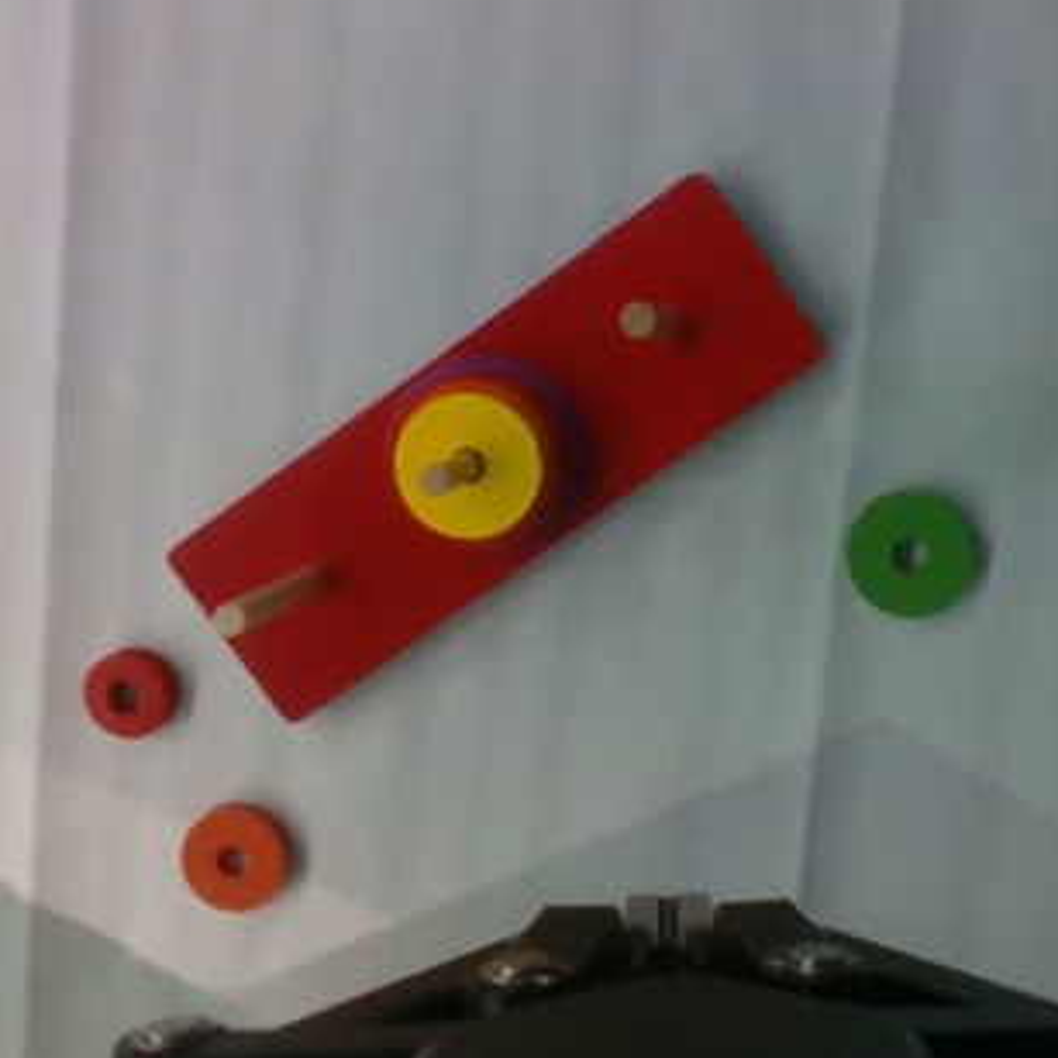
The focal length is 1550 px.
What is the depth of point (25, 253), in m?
0.42
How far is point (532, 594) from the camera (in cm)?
42.6
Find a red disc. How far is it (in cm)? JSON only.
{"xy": [129, 694], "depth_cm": 43.8}
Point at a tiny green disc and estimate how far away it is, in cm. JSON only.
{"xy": [911, 542], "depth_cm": 41.4}
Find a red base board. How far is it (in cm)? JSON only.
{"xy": [653, 391], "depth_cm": 40.5}
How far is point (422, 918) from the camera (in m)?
0.44
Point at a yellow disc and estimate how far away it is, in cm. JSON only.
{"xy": [466, 422], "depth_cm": 38.0}
